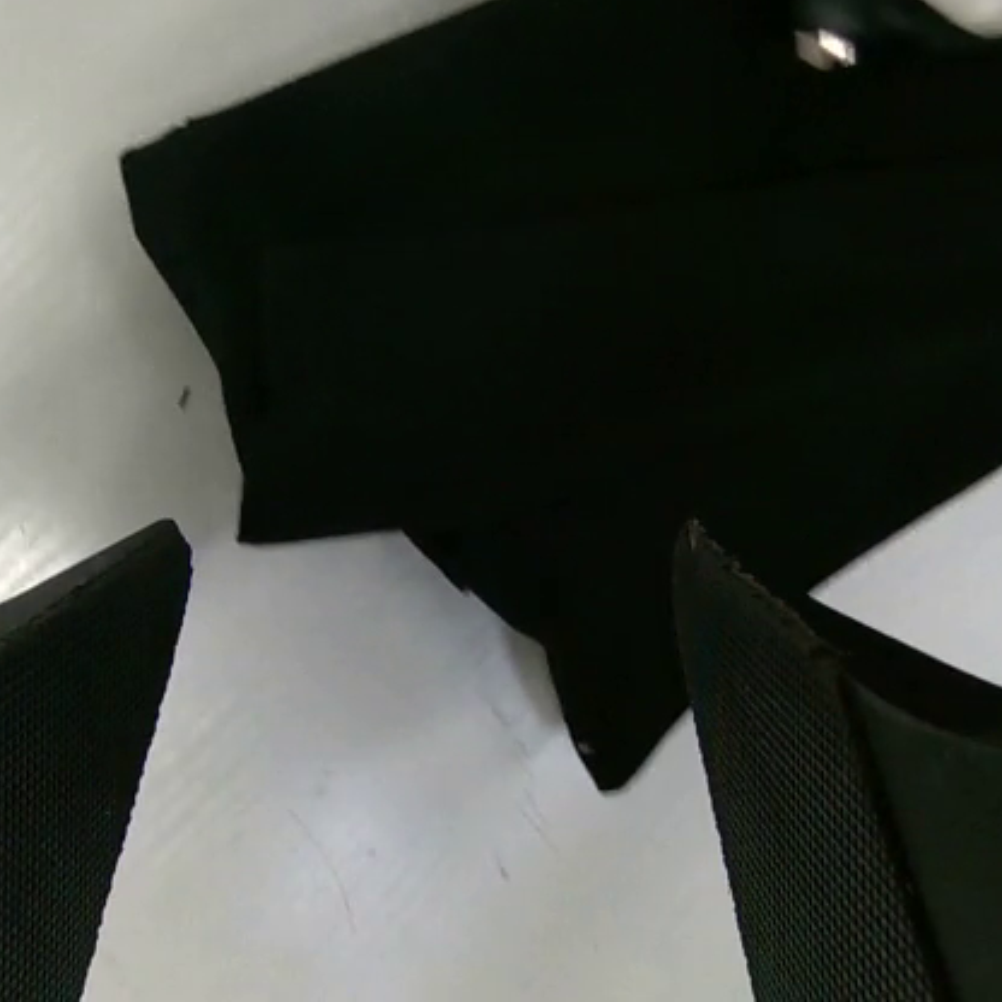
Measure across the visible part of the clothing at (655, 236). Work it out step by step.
Real size ≈ 17.2 cm
Opposite edges: (482, 5), (882, 539)
Apparent size = √((882 - 482)² + (539 - 5)²) = 667 px
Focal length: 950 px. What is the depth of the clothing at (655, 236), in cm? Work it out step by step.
Depth = focal length · real size / apparent size = 950 · 17.2 / 667 = 24.5 cm
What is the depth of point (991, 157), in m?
0.249
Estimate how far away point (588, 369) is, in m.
0.226
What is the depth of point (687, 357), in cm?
23.4
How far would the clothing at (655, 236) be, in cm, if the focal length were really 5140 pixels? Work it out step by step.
Depth = focal length · real size / apparent size = 5140 · 17.2 / 667 = 132.5 cm
